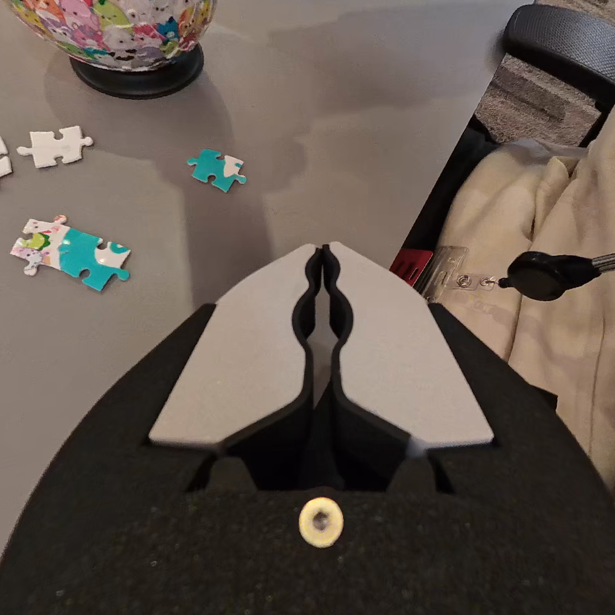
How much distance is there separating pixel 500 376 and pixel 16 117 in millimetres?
309

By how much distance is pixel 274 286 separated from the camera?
0.336ft

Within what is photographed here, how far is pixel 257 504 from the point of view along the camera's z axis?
54 millimetres

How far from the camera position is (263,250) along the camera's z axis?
0.222 metres

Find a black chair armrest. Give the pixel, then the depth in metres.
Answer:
(569, 45), 0.291 metres

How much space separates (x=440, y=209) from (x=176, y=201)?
225 mm

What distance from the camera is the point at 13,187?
21.6 centimetres

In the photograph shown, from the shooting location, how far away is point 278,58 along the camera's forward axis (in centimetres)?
27.6

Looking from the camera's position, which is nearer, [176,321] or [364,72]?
[176,321]

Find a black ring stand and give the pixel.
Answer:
[138, 75]

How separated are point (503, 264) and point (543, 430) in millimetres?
228

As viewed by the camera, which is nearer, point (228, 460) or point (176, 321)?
point (228, 460)

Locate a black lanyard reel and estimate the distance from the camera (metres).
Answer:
[546, 274], 0.149 metres

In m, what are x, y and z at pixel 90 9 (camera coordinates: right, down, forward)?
(-0.110, -0.153, 0.174)

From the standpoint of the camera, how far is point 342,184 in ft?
0.803

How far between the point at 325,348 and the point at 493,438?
0.475 ft

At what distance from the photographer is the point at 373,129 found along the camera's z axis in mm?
264

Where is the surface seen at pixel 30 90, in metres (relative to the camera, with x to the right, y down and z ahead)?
(-0.186, -0.148, 0.238)

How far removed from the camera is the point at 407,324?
0.088 meters

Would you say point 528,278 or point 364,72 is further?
point 364,72
